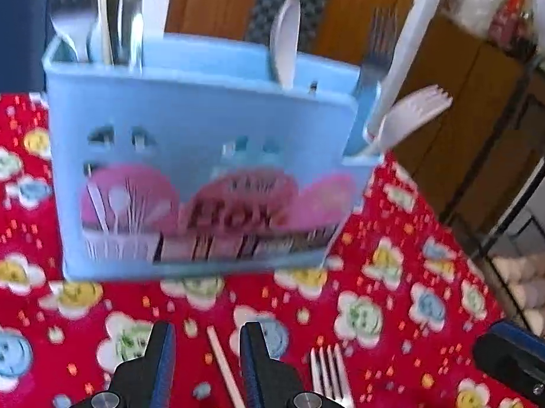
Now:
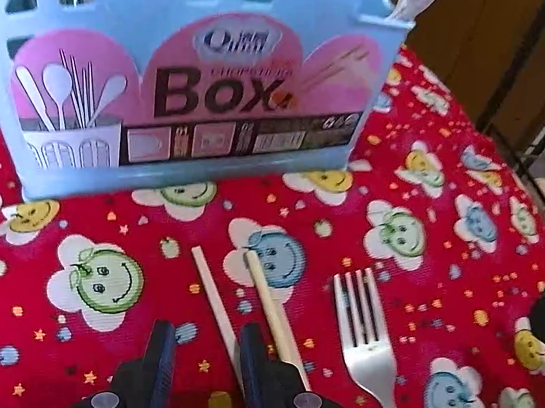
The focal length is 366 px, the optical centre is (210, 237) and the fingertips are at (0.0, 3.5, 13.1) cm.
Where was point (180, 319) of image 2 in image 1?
[198, 379]
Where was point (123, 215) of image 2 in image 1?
[154, 300]
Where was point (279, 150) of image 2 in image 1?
[273, 254]
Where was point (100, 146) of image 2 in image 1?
[141, 247]
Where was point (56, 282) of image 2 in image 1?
[104, 349]
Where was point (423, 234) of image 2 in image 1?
[381, 318]
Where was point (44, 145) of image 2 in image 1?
[97, 242]
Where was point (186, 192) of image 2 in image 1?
[201, 284]
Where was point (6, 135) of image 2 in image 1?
[63, 228]
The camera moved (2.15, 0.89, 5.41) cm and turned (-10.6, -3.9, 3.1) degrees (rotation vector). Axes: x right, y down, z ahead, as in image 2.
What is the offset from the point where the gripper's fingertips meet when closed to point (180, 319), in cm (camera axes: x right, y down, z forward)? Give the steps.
Same point in image 1: (198, 379)
Lens distortion: small
With the camera's turn undone = (198, 379) rotated by (10.6, 3.9, -3.1) degrees = (228, 305)
Disparity in x = 228 − 180 = 48 px
Pixels from centre = 228 − 210 = 18 px
Depth = (focal length × move right − pixels from centre × move ahead) / disparity = (366 × 2.15 − 18 × 5.41) / 48 = (786.9 − 97.38) / 48 = 689.52 / 48 = 14.4 cm
Right of the camera = (x − centre x) × depth / focal length = (180 − 210) × 14.4 / 366 = -1.2 cm
Down from the camera = (y − centre y) × depth / focal length = (319 − 237) × 14.4 / 366 = 3.2 cm
From the fingertips = (right, down, depth) − fingertips = (-1.2, 3.2, 14.4) − (0.0, 3.5, 13.1) = (-1.2, -0.3, 1.3) cm
Between the fingers? maybe
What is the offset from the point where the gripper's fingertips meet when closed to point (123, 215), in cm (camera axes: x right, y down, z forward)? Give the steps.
Same point in image 1: (154, 300)
Lens distortion: small
With the camera's turn undone = (154, 300) rotated by (10.6, 3.9, -3.1) degrees = (182, 234)
Disparity in x = 182 − 123 = 59 px
Pixels from centre = 182 − 210 = -28 px
Depth = (focal length × move right − pixels from centre × move ahead) / disparity = (366 × 2.15 − (-28) × 5.41) / 59 = (786.9 − (-151.48)) / 59 = 938.38 / 59 = 15.9 cm
Right of the camera = (x − centre x) × depth / focal length = (123 − 210) × 15.9 / 366 = -3.8 cm
Down from the camera = (y − centre y) × depth / focal length = (215 − 237) × 15.9 / 366 = -1.0 cm
From the fingertips = (right, down, depth) − fingertips = (-3.8, -1.0, 15.9) − (0.0, 3.5, 13.1) = (-3.8, -4.5, 2.8) cm
Between the fingers? no
